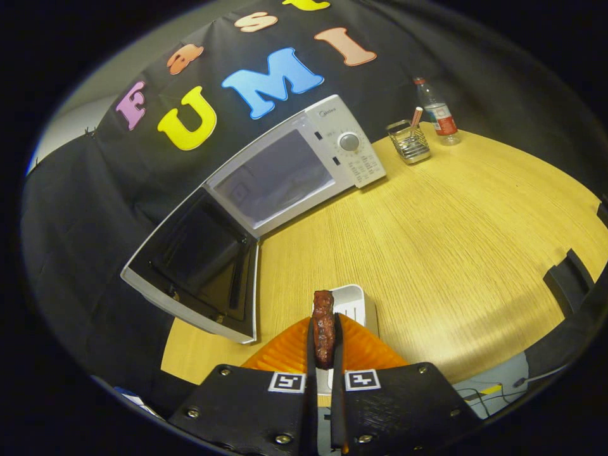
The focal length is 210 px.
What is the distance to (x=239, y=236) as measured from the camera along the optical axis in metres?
0.465

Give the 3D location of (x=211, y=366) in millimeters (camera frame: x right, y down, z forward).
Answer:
(-198, 314, 297)

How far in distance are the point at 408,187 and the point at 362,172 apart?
10.4 centimetres

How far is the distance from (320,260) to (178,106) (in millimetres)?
1001

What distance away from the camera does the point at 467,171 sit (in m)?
0.286

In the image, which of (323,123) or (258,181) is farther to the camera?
(258,181)

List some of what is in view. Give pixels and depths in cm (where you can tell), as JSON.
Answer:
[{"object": "small white tray", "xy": [351, 303], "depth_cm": 24.4}, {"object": "table", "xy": [451, 240], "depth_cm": 22.3}, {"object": "black-windowed open door", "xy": [201, 265], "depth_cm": 29.7}, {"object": "clear bottle", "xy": [437, 113]}, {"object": "white microwave", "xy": [318, 149], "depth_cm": 41.2}, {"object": "silver wire basket", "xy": [410, 143]}]

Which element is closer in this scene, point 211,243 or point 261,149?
point 211,243

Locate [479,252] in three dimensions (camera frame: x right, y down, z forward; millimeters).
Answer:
(211, 32, 184)

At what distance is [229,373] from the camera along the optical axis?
6.1cm

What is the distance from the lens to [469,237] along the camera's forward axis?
0.681 ft

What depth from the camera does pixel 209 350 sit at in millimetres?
337

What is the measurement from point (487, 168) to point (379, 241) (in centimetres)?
27.2

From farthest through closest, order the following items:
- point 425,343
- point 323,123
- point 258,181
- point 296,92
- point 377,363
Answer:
point 296,92
point 258,181
point 323,123
point 425,343
point 377,363

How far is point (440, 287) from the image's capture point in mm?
191

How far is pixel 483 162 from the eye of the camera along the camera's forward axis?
0.270 meters

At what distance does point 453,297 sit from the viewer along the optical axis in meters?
0.171

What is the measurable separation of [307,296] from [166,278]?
0.214 metres
